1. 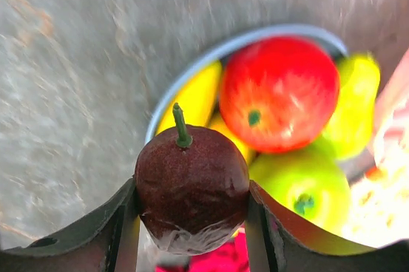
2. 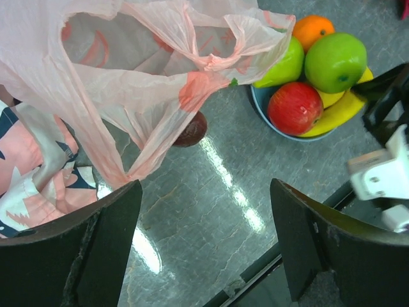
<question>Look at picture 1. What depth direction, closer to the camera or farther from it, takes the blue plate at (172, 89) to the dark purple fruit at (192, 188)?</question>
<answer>closer</answer>
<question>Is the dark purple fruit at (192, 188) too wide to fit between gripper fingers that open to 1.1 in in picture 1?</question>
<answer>yes</answer>
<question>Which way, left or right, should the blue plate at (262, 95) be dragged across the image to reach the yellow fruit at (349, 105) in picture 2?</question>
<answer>right</answer>
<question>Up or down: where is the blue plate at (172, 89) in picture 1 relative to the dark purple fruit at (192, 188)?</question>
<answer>up</answer>
